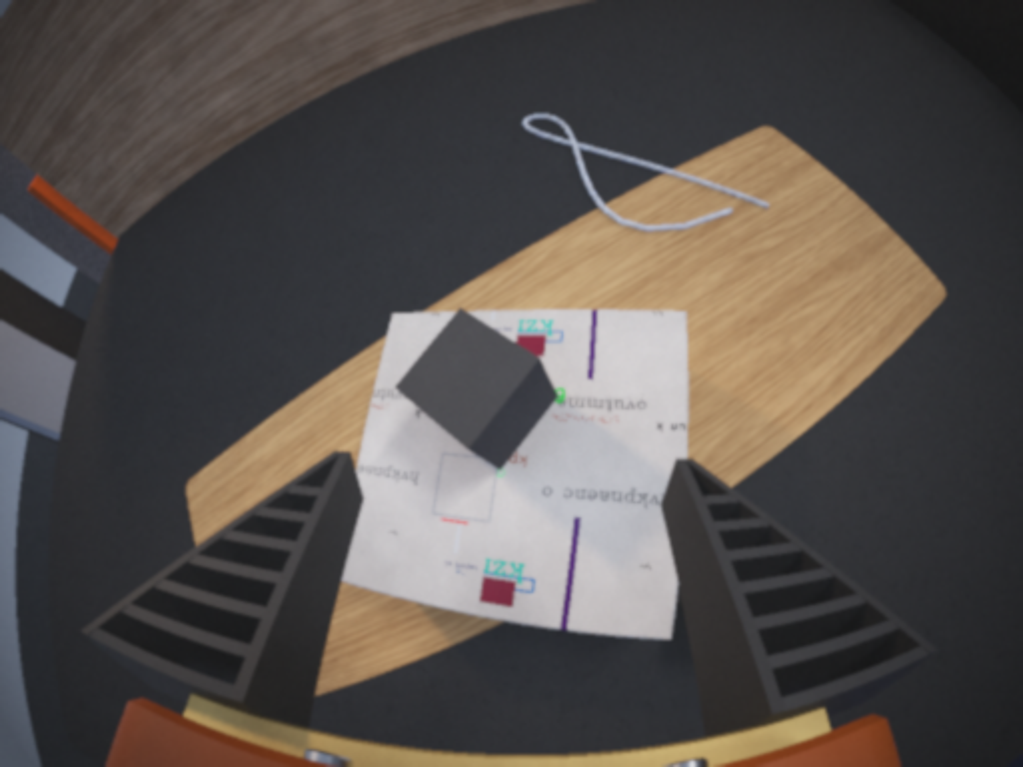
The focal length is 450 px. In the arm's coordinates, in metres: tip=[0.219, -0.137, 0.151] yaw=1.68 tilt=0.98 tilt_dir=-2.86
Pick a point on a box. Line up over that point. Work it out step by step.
Box: pixel (550, 496)
Going straight down, the gripper lands at: (574, 518)
Gap right in the image ≈ -0.011 m
Gap up in the image ≈ 0.010 m
Image right, in the arm's axes = (cos(yaw), sin(yaw)) = (cos(1.68), sin(1.68)) = (-0.109, 0.994)
Image up, in the arm's axes = (-sin(yaw), cos(yaw)) = (-0.994, -0.109)
Move = gap right × image right + gap up × image up = -0.011 × (-0.109, 0.994) + 0.010 × (-0.994, -0.109) = (-0.009, -0.012) m
New position = tip + move = (0.219, -0.137) + (-0.009, -0.012) = (0.210, -0.149) m
Distance to move = √((-0.009)² + (-0.012)²) = 0.015 m
Lined up before the move (within 0.02 m)? 0.015 < 0.02, so yes
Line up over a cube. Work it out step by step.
Cube: pixel (480, 388)
Going straight down, the gripper lands at: (574, 518)
Gap right in the image ≈ -0.029 m
Gap up in the image ≈ 0.045 m
Image right, in the arm's axes = (cos(yaw), sin(yaw)) = (cos(1.68), sin(1.68)) = (-0.109, 0.994)
Image up, in the arm's axes = (-sin(yaw), cos(yaw)) = (-0.994, -0.109)
Move = gap right × image right + gap up × image up = -0.029 × (-0.109, 0.994) + 0.045 × (-0.994, -0.109) = (-0.042, -0.034) m
New position = tip + move = (0.219, -0.137) + (-0.042, -0.034) = (0.177, -0.171) m
Distance to move = √((-0.042)² + (-0.034)²) = 0.054 m
Lined up before the move (within 0.02 m)? 0.054 ≥ 0.02, so no
